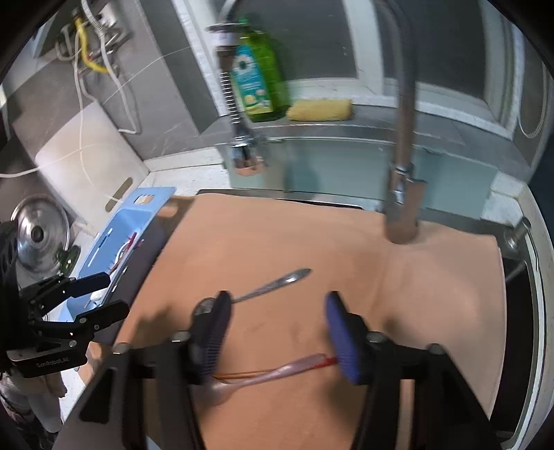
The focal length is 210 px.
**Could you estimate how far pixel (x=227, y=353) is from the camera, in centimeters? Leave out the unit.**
21.3

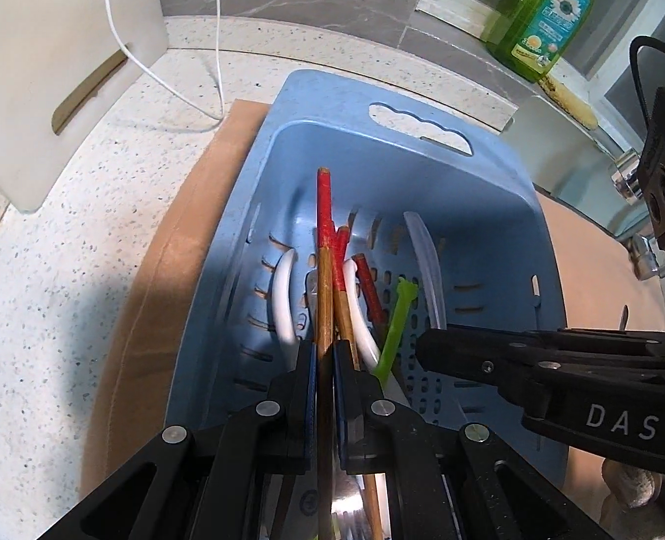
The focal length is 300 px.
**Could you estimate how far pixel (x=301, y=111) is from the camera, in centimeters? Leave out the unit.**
14.9

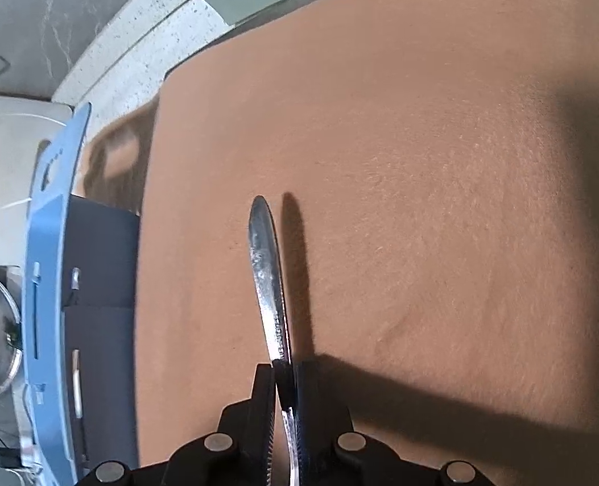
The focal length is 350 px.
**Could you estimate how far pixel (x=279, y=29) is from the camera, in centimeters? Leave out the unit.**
16.5

